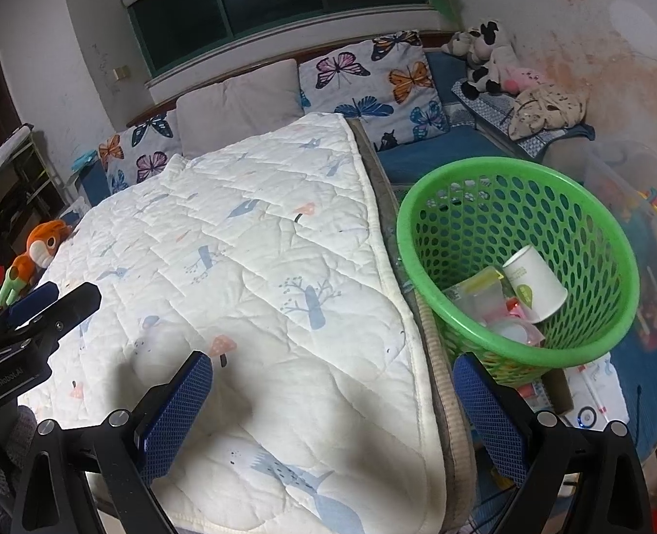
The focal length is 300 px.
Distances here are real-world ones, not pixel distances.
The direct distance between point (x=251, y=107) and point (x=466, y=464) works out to 129.0cm.
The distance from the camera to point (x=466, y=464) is 14.1cm.
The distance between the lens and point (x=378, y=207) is 33.7cm.
